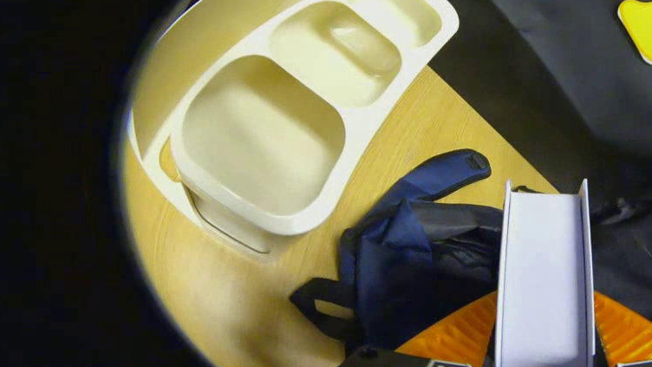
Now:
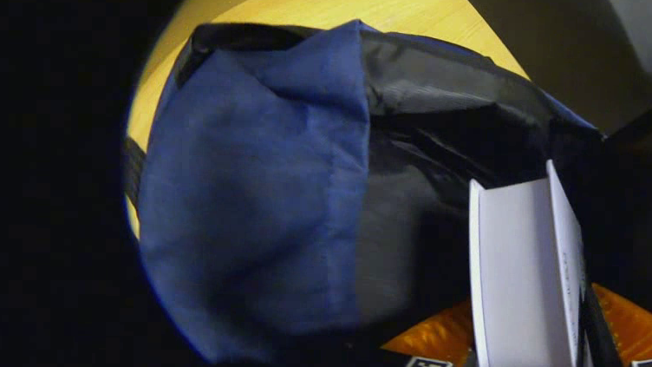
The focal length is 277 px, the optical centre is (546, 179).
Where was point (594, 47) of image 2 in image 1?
[556, 123]
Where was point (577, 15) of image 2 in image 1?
[539, 100]
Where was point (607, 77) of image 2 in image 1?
[570, 144]
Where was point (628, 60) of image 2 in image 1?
[584, 130]
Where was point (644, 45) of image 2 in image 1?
[596, 117]
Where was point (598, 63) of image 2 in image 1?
[562, 135]
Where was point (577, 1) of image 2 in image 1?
[537, 90]
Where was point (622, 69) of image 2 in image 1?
[581, 137]
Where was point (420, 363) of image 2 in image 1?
on the gripper
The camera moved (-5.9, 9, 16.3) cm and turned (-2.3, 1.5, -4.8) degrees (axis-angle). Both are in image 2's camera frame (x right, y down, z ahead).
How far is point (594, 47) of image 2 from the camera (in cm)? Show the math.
Match in image 1: (556, 123)
Lens distortion: too large to triangulate
Depth ~ 40.1 cm
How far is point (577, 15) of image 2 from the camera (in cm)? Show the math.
Match in image 1: (539, 100)
Lens distortion: too large to triangulate
Depth ~ 36.1 cm
